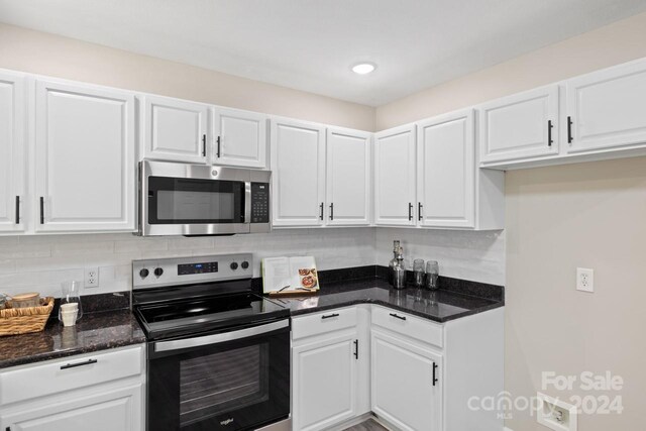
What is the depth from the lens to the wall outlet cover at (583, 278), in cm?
208.0
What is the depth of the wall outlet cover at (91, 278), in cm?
219.1
